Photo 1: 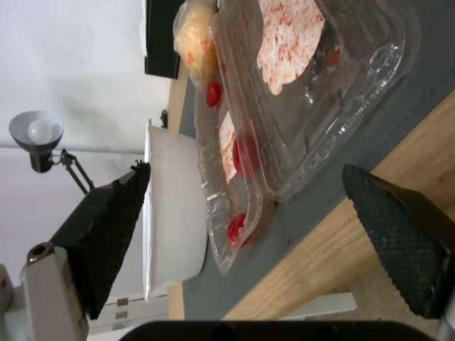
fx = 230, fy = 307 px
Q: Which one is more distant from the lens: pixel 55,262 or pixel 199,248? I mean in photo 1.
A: Of pixel 55,262 and pixel 199,248, the more remote from the camera is pixel 199,248.
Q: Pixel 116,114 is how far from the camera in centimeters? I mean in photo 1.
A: Pixel 116,114 has a depth from the camera of 88.6 cm.
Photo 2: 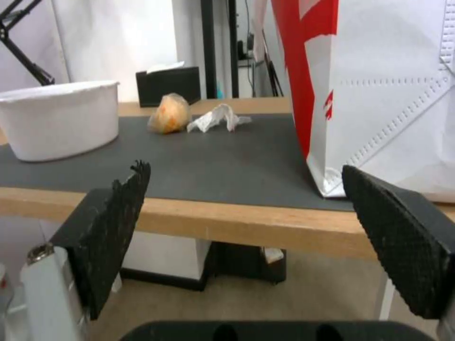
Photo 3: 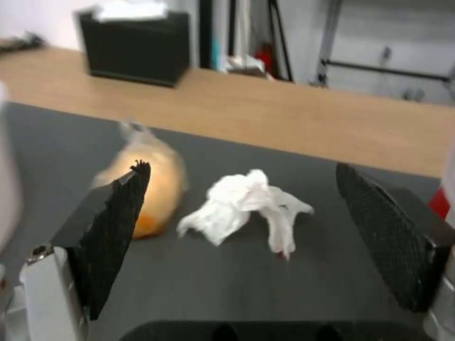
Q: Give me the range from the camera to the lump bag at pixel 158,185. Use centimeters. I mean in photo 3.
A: The lump bag at pixel 158,185 lies at roughly 21.6 cm from the camera.
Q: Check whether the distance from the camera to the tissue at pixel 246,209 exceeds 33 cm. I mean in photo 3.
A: nope
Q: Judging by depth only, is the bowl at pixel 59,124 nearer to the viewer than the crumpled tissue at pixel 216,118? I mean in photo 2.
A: yep
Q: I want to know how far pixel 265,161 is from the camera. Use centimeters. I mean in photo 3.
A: The scene depth at pixel 265,161 is 32.8 cm.
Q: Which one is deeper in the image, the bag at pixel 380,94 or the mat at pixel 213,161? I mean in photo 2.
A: Between the mat at pixel 213,161 and the bag at pixel 380,94, the object deeper in the scene is the mat.
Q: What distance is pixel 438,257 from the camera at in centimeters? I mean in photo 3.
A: Pixel 438,257 lies at roughly 6.8 cm from the camera.
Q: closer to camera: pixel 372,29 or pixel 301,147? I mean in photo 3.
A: From the camera's viewpoint, the closer of pixel 372,29 and pixel 301,147 is pixel 301,147.
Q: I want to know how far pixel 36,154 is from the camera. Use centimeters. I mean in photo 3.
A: The distance from the camera to pixel 36,154 is 30.2 cm.
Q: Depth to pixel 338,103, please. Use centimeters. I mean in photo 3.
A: The camera sees pixel 338,103 at a depth of 49.0 cm.
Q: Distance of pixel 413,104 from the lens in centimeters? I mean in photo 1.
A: The image puts pixel 413,104 at a depth of 10.0 cm.
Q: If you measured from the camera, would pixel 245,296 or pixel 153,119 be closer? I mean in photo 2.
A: Looking at pixel 245,296 and pixel 153,119, what sits nearer the lens is pixel 153,119.
